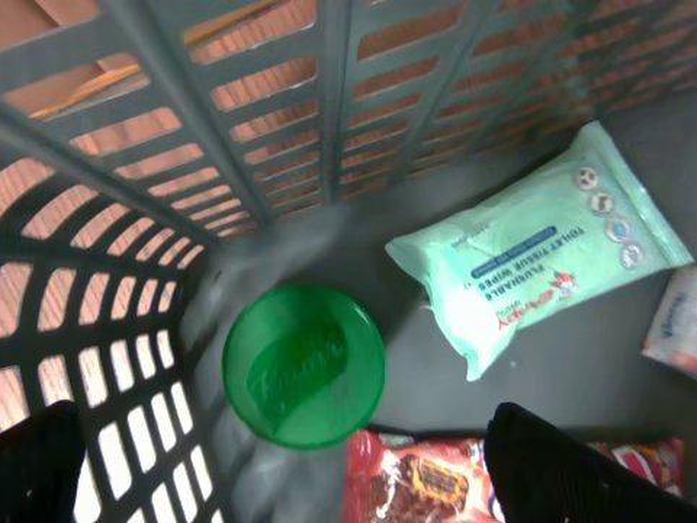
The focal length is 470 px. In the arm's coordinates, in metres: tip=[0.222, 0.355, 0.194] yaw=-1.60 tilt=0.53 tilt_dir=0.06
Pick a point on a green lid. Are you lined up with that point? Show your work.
Green lid: pixel (304, 343)
Going straight down, the gripper lands at: (289, 365)
Error right in the picture ≈ 0.006 m
Error up in the picture ≈ 0.009 m
Picture right, in the arm's axes = (cos(yaw), sin(yaw)) = (cos(-1.60), sin(-1.60)) = (-0.029, -1.000)
Picture up, in the arm's axes = (-sin(yaw), cos(yaw)) = (1.000, -0.029)
Move = error right × picture right + error up × picture up = 0.006 × (-0.029, -1.000) + 0.009 × (1.000, -0.029) = (0.009, -0.006) m
Target = tip + move = (0.222, 0.355) + (0.009, -0.006) = (0.231, 0.349) m
Length of the move = √(0.009² + (-0.006)²) = 0.011 m
Lined up (within 0.02 m)? 0.011 < 0.02, so yes
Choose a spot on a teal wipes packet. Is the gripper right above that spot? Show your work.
Teal wipes packet: pixel (569, 234)
Going straight down, the gripper lands at: (289, 365)
Error right in the picture ≈ 0.139 m
Error up in the picture ≈ 0.060 m
Picture right, in the arm's axes = (cos(yaw), sin(yaw)) = (cos(-1.60), sin(-1.60)) = (-0.029, -1.000)
Picture up, in the arm's axes = (-sin(yaw), cos(yaw)) = (1.000, -0.029)
Move = error right × picture right + error up × picture up = 0.139 × (-0.029, -1.000) + 0.060 × (1.000, -0.029) = (0.056, -0.141) m
Target = tip + move = (0.222, 0.355) + (0.056, -0.141) = (0.278, 0.214) m
Length of the move = √(0.056² + (-0.141)²) = 0.152 m
Lined up (within 0.02 m)? 0.152 ≥ 0.02, so no
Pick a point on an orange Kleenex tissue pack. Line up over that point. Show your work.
Orange Kleenex tissue pack: pixel (694, 334)
Going straight down, the gripper lands at: (289, 365)
Error right in the picture ≈ 0.203 m
Error up in the picture ≈ 0.010 m
Picture right, in the arm's axes = (cos(yaw), sin(yaw)) = (cos(-1.60), sin(-1.60)) = (-0.029, -1.000)
Picture up, in the arm's axes = (-sin(yaw), cos(yaw)) = (1.000, -0.029)
Move = error right × picture right + error up × picture up = 0.203 × (-0.029, -1.000) + 0.010 × (1.000, -0.029) = (0.004, -0.203) m
Target = tip + move = (0.222, 0.355) + (0.004, -0.203) = (0.226, 0.152) m
Length of the move = √(0.004² + (-0.203)²) = 0.203 m
Lined up before moving (within 0.02 m)? 0.203 ≥ 0.02, so no
